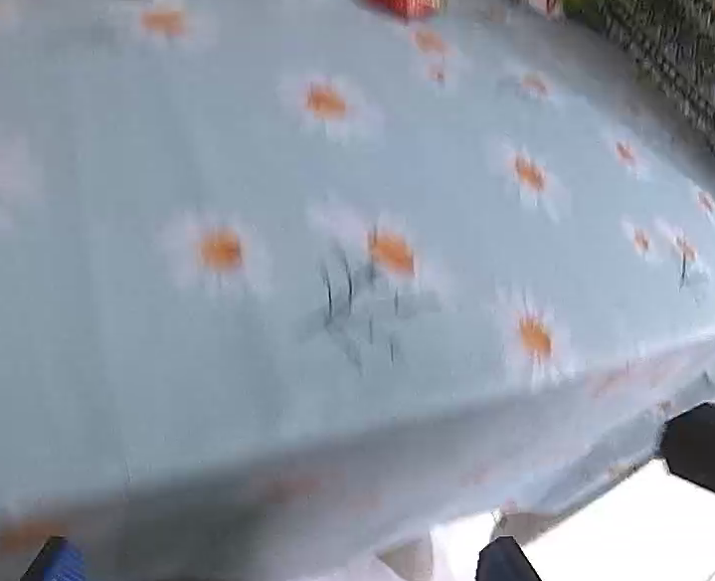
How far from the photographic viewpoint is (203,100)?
262 mm

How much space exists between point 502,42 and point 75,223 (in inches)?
16.94

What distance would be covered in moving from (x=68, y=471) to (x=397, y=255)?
0.518 ft

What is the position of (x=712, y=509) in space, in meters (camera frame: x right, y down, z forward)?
(1.186, 0.654, 1.675)

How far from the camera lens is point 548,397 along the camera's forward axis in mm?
274

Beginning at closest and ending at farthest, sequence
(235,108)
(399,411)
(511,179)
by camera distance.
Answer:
(399,411) → (235,108) → (511,179)

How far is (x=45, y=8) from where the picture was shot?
262mm

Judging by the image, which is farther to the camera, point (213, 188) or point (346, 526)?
point (346, 526)

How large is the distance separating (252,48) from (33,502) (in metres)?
0.255

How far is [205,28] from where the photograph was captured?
11.95 inches

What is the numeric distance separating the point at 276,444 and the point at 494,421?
0.126 m

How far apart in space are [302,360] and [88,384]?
7.1 centimetres

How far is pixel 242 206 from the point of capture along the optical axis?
0.761 ft

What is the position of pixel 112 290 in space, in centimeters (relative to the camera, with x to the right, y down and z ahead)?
(-7.7, -0.2, 18.4)

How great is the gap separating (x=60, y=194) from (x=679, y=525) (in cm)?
187.4

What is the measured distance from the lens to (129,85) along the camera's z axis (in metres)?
0.248

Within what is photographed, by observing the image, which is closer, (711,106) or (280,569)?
(280,569)

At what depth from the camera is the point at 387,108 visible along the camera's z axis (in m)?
0.329

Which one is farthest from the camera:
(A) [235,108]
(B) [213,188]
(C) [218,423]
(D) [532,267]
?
(D) [532,267]

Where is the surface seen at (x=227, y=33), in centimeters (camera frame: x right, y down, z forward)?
(-6.6, -14.2, 30.9)

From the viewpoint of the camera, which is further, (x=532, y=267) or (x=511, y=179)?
(x=511, y=179)

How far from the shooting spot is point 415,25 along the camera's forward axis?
430 mm

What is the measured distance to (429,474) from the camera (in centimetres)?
32.1
